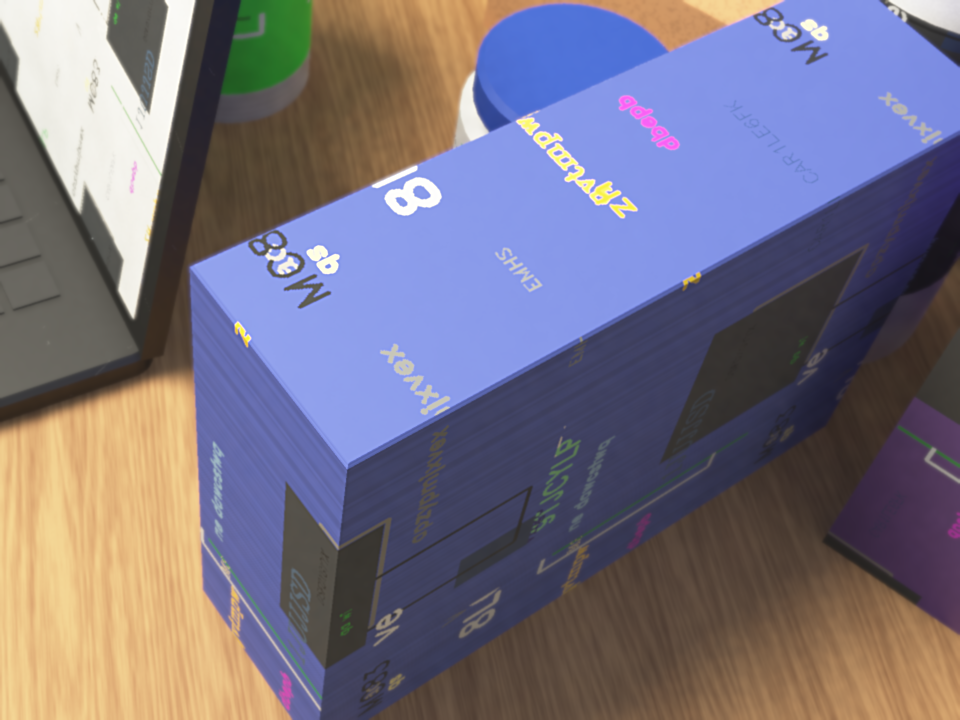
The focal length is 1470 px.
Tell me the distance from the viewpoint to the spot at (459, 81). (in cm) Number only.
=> 60.1
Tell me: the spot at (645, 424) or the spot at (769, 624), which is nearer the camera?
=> spot at (645, 424)
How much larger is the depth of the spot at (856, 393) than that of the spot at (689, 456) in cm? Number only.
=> 8.7
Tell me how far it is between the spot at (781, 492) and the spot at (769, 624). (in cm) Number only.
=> 5.1
